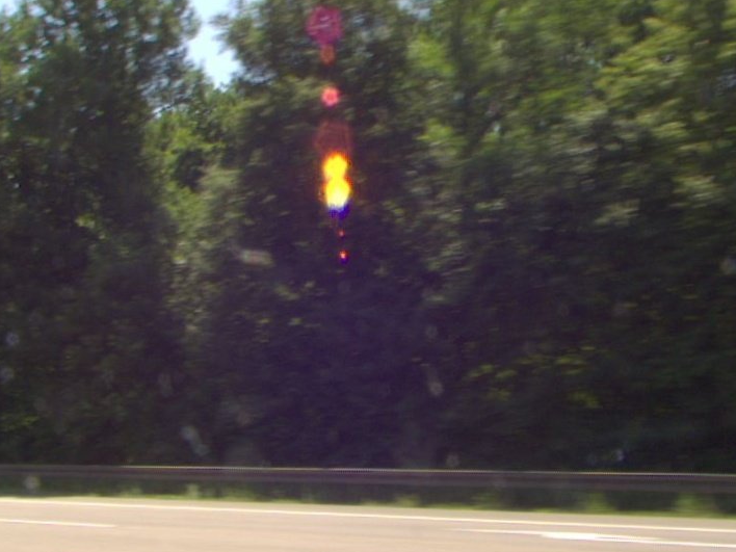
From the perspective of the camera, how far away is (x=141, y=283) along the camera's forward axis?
1291 inches

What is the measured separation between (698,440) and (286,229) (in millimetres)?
12746

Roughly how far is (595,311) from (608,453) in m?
3.33

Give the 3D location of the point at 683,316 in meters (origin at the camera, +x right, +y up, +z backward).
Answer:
(7.39, -0.94, -24.22)

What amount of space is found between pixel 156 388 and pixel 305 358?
5.95 meters

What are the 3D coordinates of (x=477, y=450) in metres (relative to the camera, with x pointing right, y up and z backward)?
(2.86, -4.38, -26.45)

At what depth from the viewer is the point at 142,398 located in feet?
105

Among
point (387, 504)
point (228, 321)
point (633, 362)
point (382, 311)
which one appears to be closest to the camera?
point (387, 504)

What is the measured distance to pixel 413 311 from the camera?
27.2m

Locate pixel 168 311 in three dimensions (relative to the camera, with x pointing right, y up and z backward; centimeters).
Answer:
(-627, -109, -3210)

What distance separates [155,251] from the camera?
3479cm

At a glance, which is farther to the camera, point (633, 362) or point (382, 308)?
point (382, 308)

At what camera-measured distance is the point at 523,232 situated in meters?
25.1

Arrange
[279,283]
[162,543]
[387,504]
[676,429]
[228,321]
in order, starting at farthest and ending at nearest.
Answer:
1. [279,283]
2. [228,321]
3. [676,429]
4. [387,504]
5. [162,543]

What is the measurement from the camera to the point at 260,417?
29.4 m

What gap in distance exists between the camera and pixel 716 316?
26095mm

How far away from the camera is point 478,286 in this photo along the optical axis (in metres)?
25.5

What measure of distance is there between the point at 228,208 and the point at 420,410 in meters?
8.07

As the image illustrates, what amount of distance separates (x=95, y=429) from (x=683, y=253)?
19.6m

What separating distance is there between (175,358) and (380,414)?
7.36m

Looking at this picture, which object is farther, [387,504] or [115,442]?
[115,442]

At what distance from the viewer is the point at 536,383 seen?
2475 centimetres

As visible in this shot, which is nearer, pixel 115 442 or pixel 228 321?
pixel 228 321
